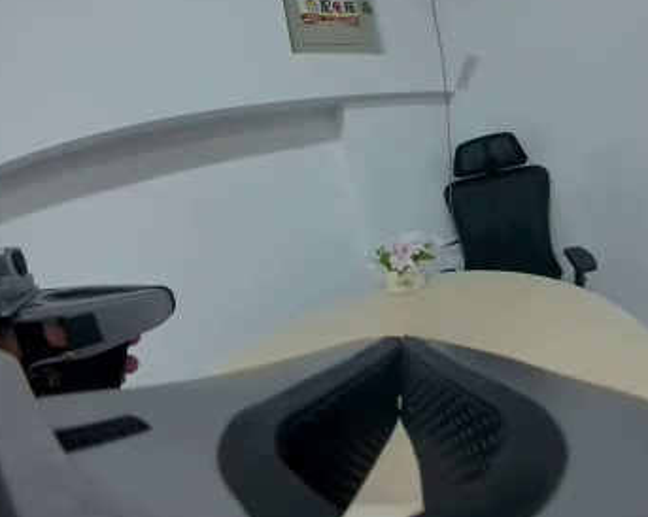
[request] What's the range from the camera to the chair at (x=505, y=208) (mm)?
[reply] Around 1133 mm
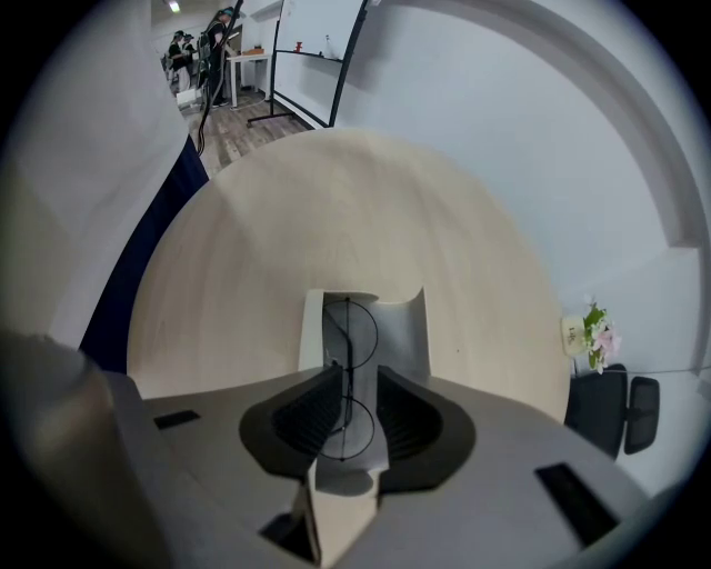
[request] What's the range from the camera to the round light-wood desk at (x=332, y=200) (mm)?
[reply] Around 189 mm
